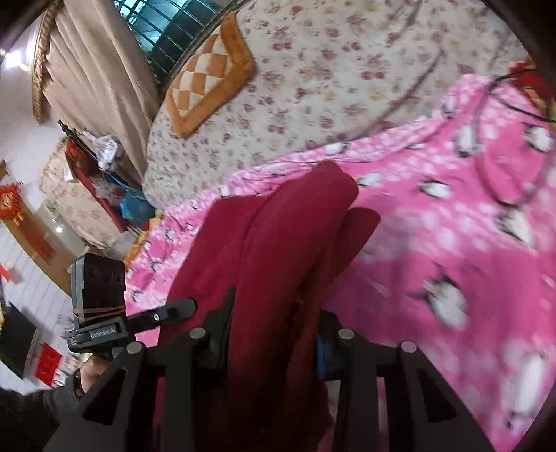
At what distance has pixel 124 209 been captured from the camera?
106.4 centimetres

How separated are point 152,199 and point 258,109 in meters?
0.801

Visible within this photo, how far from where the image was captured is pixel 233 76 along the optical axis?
0.424m

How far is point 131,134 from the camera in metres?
0.859

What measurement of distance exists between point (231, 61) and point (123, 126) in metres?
0.792

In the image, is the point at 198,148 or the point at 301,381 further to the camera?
the point at 198,148

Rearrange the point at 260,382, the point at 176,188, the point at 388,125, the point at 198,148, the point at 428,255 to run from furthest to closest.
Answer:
the point at 176,188 > the point at 198,148 > the point at 388,125 > the point at 428,255 > the point at 260,382

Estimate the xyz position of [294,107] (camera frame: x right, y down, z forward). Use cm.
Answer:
(5.7, -29.0, 41.0)

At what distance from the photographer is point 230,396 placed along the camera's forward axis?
0.068 meters

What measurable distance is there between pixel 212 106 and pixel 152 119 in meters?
0.564

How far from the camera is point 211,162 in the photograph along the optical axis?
2.050 ft

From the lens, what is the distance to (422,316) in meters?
0.105

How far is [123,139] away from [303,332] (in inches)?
50.07

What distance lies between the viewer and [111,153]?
1031 mm

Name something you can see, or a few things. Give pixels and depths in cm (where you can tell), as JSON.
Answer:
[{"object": "checked orange cushion", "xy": [209, 80], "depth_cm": 46.4}, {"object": "black cable", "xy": [507, 204]}]

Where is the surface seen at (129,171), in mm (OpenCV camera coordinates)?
(-1013, -476, 1254)

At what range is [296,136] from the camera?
41.4 cm

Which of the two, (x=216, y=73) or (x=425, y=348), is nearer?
(x=425, y=348)
